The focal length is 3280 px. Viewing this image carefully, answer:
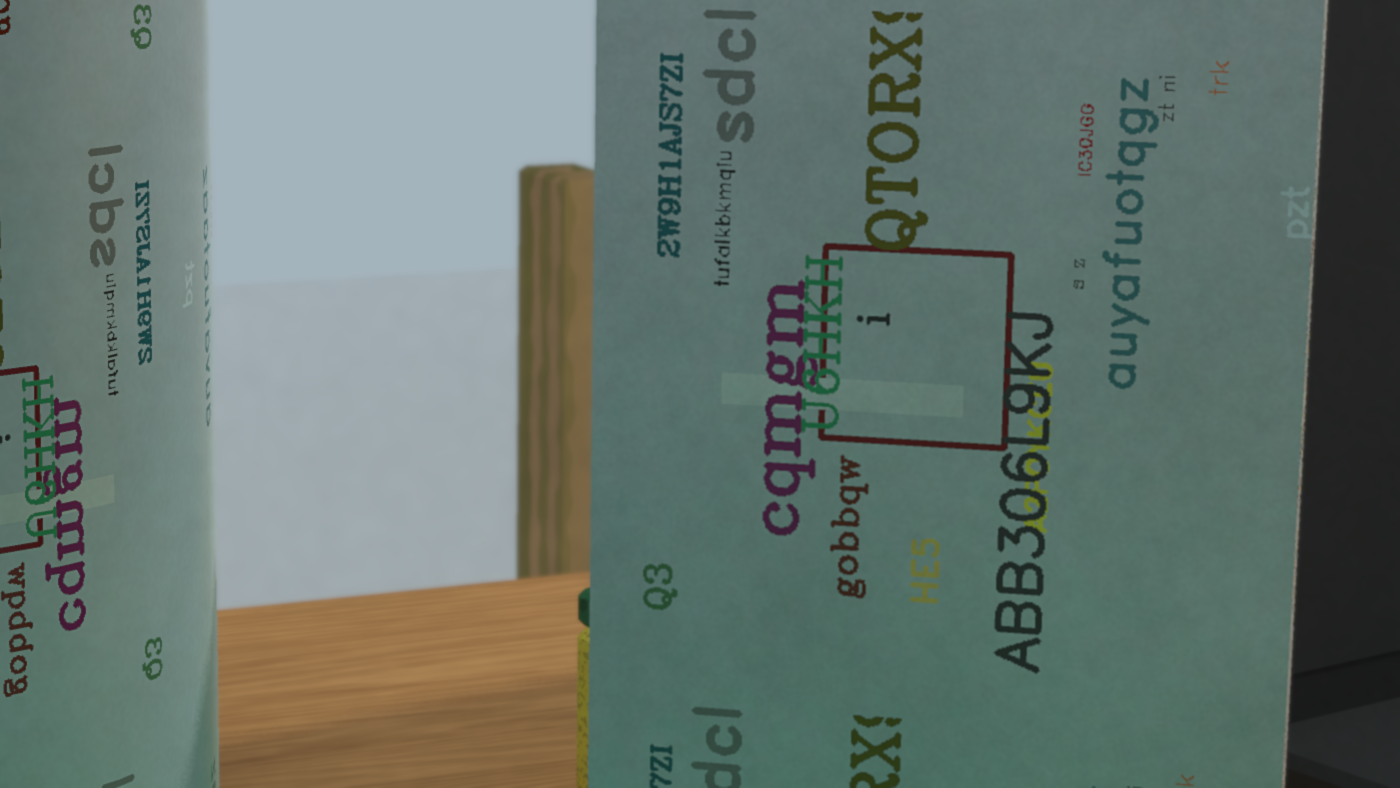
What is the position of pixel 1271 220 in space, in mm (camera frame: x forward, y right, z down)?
(432, 75, -23)

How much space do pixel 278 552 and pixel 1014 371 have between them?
9.969ft

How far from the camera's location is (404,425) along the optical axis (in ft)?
13.33

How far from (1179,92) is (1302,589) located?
16.6 cm

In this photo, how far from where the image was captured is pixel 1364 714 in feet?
1.90

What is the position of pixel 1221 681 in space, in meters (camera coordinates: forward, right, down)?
(0.445, 0.071, 0.039)

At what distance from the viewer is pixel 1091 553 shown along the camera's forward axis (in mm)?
445

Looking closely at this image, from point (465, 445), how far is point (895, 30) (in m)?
3.54

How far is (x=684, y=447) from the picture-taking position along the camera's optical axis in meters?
0.45

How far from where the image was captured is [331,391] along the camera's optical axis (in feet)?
13.98

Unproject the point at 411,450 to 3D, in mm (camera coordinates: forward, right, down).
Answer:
(3925, -346, 68)

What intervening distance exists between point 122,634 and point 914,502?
0.407 ft

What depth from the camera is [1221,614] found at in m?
0.44

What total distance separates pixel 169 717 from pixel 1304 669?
25.6cm

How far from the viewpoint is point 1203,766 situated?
448 mm

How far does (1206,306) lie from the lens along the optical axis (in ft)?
1.43

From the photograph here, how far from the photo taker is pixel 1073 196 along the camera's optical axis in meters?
0.44

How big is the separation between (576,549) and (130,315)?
1852 mm
